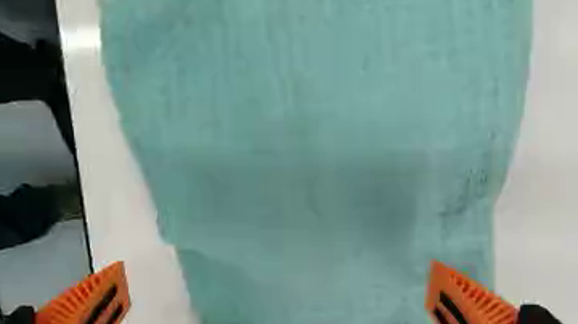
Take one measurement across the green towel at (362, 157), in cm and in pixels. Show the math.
True size ≈ 17.9 cm
Edges: (132, 145), (506, 166)
Apparent size = sqrt((506 - 132)^2 + (166 - 145)^2) = 375 px
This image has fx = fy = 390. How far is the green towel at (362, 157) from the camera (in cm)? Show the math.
Distance from the camera = focal length * true size / apparent size = 390 * 17.9 / 375 = 18.6 cm
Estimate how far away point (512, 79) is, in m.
0.17
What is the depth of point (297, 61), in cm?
17.0
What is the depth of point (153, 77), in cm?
17.3
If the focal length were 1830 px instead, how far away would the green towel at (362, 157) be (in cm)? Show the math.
Distance from the camera = focal length * true size / apparent size = 1830 * 17.9 / 375 = 87.4 cm
